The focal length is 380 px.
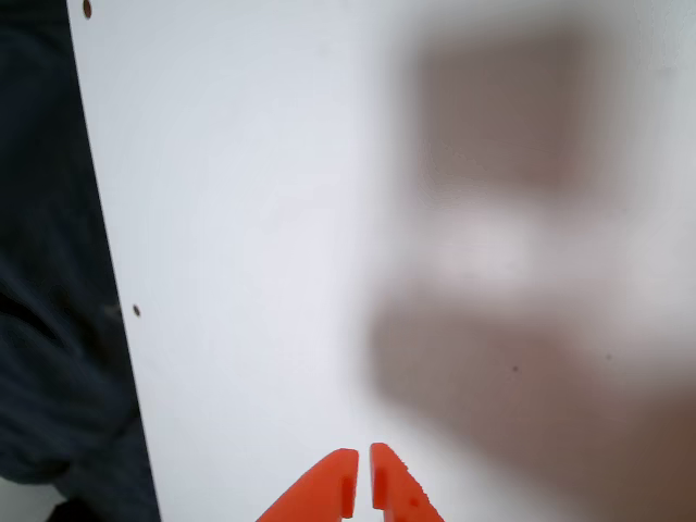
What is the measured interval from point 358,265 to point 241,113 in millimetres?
72

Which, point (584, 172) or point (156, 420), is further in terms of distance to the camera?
point (156, 420)

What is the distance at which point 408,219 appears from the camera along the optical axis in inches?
4.77

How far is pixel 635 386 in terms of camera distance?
102 millimetres

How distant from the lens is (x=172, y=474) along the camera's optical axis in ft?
0.95

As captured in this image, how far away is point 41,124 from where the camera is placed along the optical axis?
0.916 feet

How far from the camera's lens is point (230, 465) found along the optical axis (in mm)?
237

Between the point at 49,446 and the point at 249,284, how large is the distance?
496 millimetres

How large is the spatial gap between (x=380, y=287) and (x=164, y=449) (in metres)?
0.25

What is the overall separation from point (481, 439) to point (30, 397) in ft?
1.55

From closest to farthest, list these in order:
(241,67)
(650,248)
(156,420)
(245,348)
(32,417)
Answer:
(650,248) → (241,67) → (245,348) → (156,420) → (32,417)

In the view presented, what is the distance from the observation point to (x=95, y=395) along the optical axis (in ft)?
1.34

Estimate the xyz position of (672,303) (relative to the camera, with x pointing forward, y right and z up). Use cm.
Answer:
(9.2, 8.0, -0.9)

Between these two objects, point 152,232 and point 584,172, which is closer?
point 584,172

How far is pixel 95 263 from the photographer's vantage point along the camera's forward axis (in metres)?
0.34

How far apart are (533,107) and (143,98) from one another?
16.1 centimetres

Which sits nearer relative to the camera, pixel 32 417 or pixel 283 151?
pixel 283 151

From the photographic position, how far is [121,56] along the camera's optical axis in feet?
0.55

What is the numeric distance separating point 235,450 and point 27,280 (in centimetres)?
25.4

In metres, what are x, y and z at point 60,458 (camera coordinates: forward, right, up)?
(0.497, -0.380, -0.256)

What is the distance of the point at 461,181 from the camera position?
4.29 inches

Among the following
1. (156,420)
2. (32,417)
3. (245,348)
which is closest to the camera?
(245,348)

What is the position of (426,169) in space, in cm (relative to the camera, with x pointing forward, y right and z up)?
(11.3, 2.4, 2.9)
